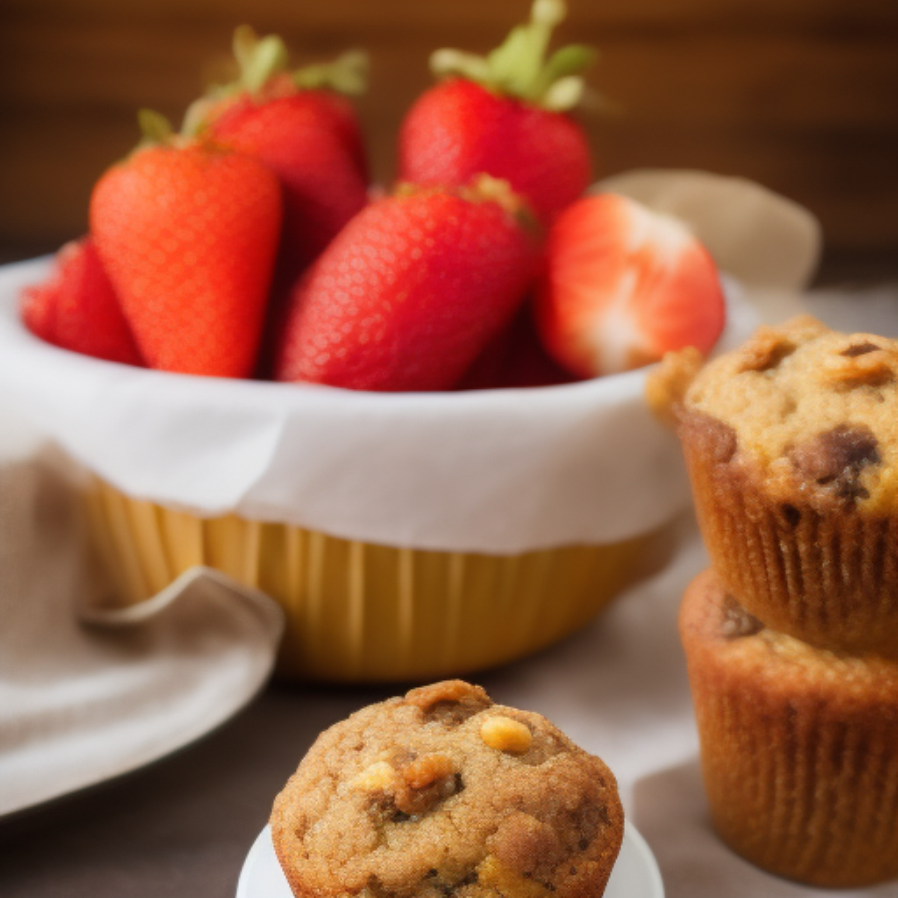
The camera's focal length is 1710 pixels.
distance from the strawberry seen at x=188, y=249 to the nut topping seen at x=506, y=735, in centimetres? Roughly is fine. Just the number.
12

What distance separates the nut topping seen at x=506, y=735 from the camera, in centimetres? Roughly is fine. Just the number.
26

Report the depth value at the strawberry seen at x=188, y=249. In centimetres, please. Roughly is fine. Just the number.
32

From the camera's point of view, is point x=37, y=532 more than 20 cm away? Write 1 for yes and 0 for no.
1

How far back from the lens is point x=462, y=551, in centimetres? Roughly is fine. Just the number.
31

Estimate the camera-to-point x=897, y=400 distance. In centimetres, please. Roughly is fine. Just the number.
26

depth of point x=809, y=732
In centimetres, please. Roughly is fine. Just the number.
28

